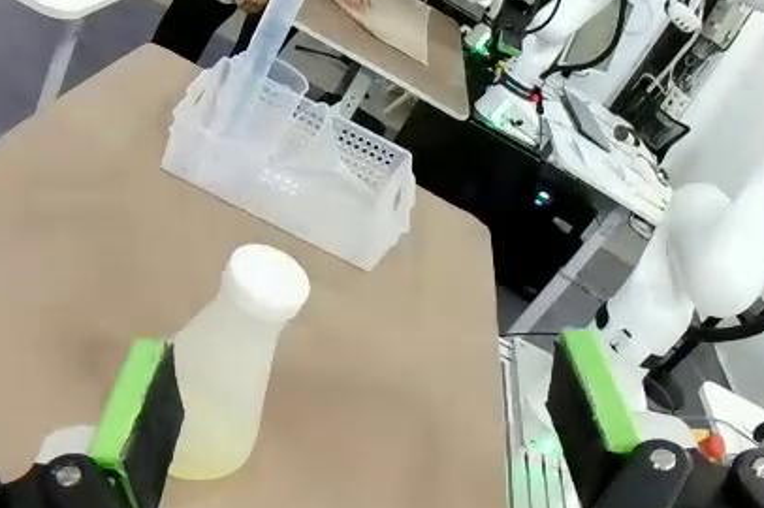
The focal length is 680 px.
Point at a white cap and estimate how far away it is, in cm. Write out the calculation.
Pixel: (264, 277)
Opposite edges: (227, 264), (303, 302)
Span in pixels = √((303 - 227)² + (302 - 264)²) = 85 px
Real span ≈ 5.0 cm
Distance from the camera = focal length · real span / span in pixels = 680 · 5.0 / 85 = 40.0 cm
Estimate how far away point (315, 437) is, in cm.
53.0
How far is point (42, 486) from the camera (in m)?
0.091
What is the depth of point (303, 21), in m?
1.806
